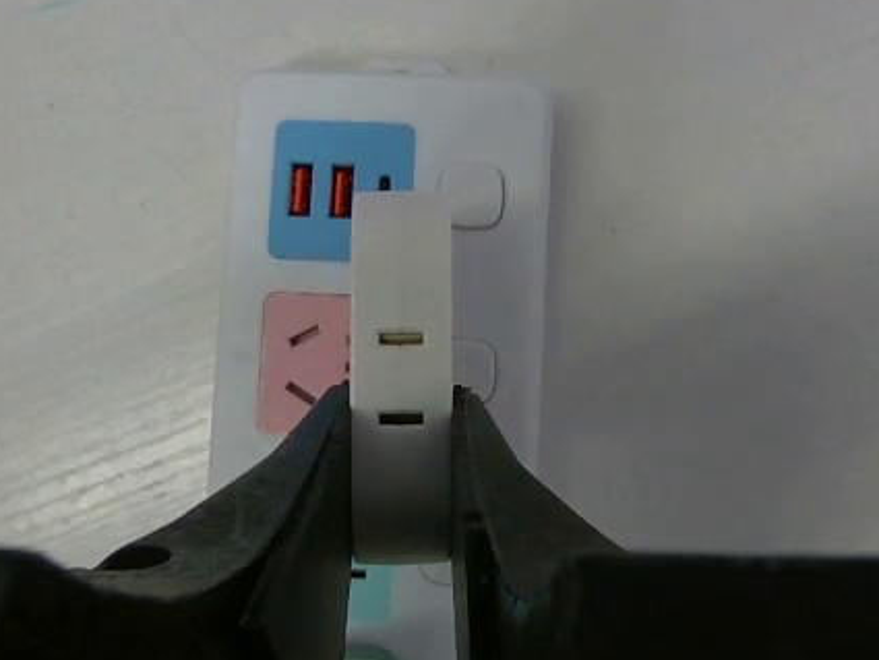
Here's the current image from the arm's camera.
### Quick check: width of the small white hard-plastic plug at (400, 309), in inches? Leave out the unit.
0.7

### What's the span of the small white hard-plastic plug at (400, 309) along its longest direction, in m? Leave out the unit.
0.062

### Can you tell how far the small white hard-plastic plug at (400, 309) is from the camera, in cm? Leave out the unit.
13.5

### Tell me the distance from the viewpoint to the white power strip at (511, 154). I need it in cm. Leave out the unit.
19.4

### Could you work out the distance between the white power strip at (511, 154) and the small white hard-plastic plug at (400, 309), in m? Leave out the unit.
0.074

